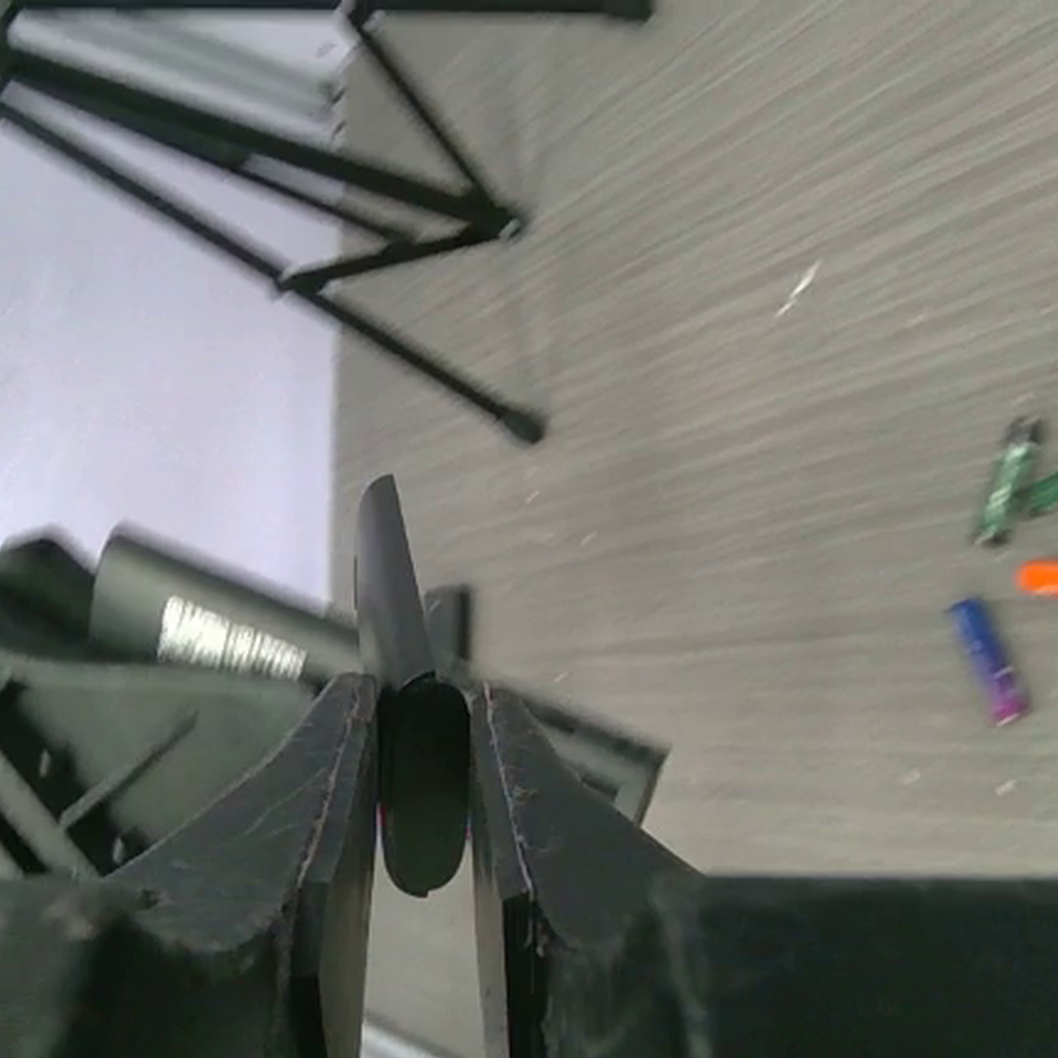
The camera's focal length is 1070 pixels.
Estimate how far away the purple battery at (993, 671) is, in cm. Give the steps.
True size: about 4.3 cm
Endpoints: (964, 599), (1014, 720)
Apparent size = sqrt((1014 - 964)^2 + (720 - 599)^2) = 131 px
Distance = focal length * true size / apparent size = 1070 * 4.3 / 131 = 35.1 cm
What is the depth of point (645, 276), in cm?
52.3
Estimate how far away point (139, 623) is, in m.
0.27
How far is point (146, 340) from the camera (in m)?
0.80
